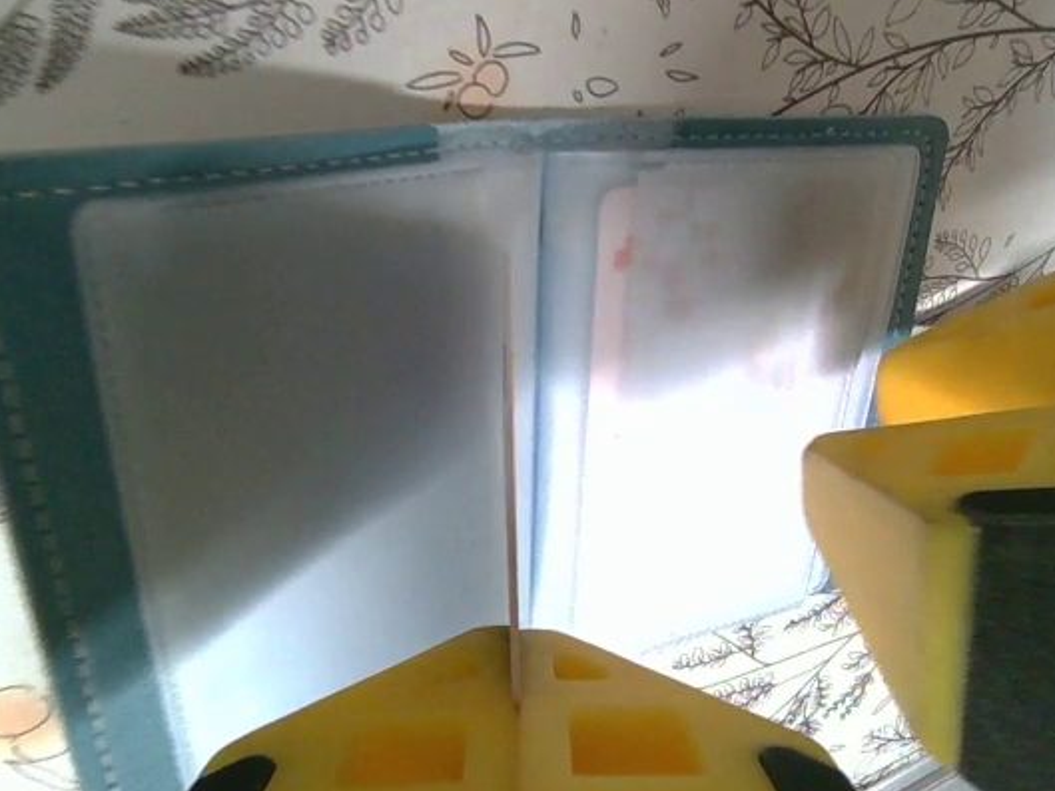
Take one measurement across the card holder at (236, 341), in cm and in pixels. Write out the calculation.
Physical span ≈ 16.2 cm
Edge pixels: (11, 519), (917, 285)
Span in the image = √((917 − 11)² + (519 − 285)²) = 936 px
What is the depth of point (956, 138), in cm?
14.7
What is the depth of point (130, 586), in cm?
11.5
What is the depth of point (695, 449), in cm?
14.3
